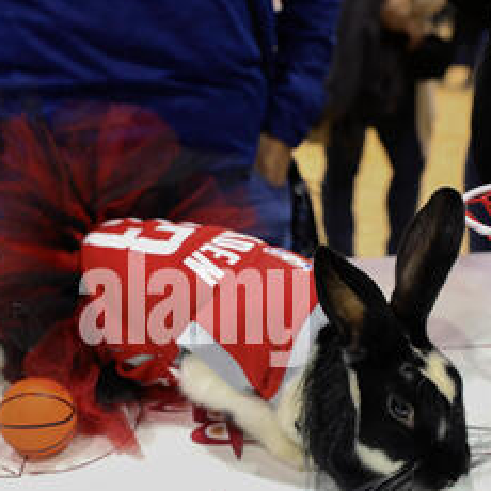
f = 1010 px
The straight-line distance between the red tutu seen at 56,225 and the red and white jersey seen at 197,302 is 14.3cm.
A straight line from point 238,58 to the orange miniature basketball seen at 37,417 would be 33.7cm long.
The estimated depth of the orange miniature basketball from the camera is 74.0cm.
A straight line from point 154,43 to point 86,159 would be 10.7cm long.
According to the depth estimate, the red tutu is 81.4cm from the camera.
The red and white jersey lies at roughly 75.3cm from the camera.
